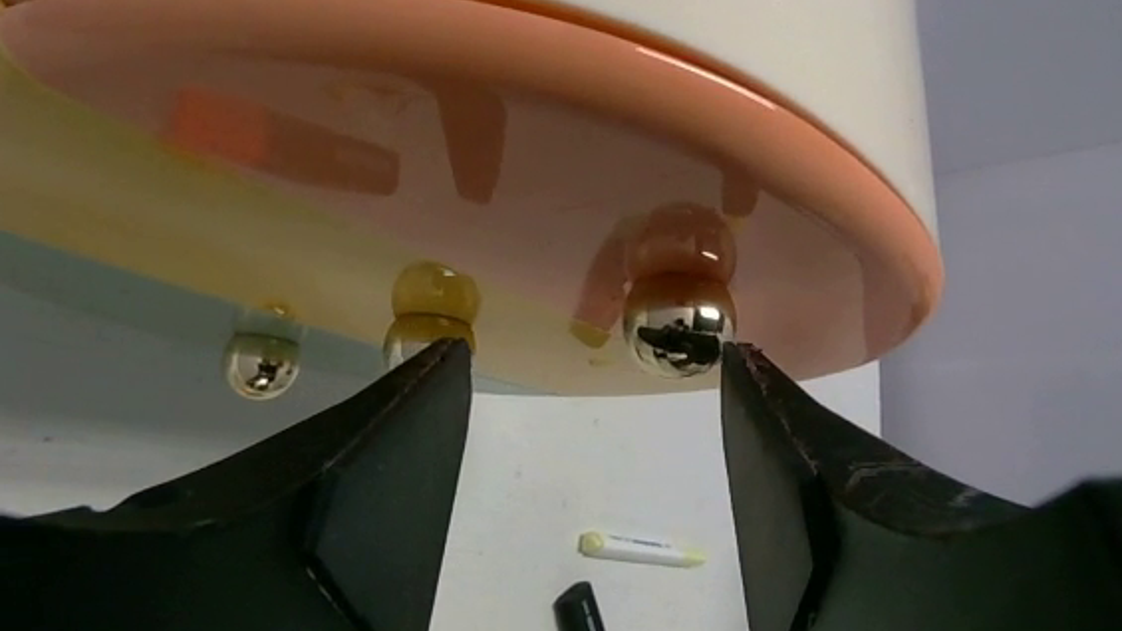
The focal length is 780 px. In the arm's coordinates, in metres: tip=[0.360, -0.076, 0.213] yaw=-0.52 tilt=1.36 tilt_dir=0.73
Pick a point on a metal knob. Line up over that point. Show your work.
Metal knob: at (682, 316)
Going straight down, the gripper lands at: (113, 417)
Offset right in the image ≈ 0.006 m
Offset up in the image ≈ 0.007 m
Image right, in the arm's axes = (cos(yaw), sin(yaw)) = (cos(-0.52), sin(-0.52)) = (0.868, -0.497)
Image up, in the arm's axes = (-sin(yaw), cos(yaw)) = (0.497, 0.868)
Move = offset right × image right + offset up × image up = 0.006 × (0.868, -0.497) + 0.007 × (0.497, 0.868) = (0.009, 0.003) m
New position = tip + move = (0.360, -0.076) + (0.009, 0.003) = (0.369, -0.073) m
Distance to move = √(0.009² + 0.003²) = 0.009 m
Lined up before the move (within 0.02 m)? 0.009 < 0.02, so yes
